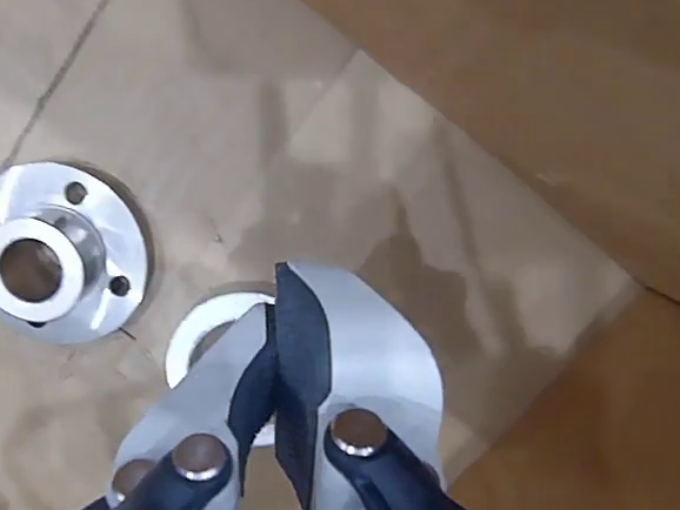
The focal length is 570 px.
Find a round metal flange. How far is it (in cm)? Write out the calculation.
Position in the image: (57, 249)
Edge pixels: (7, 319), (108, 184)
Apparent span = √((108 − 7)² + (319 − 184)²) = 169 px
Real span ≈ 4.8 cm
Depth = focal length × real span / apparent span = 570 × 4.8 / 169 = 16.2 cm
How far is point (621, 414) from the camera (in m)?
0.155
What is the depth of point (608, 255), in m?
0.172
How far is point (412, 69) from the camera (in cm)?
14.1
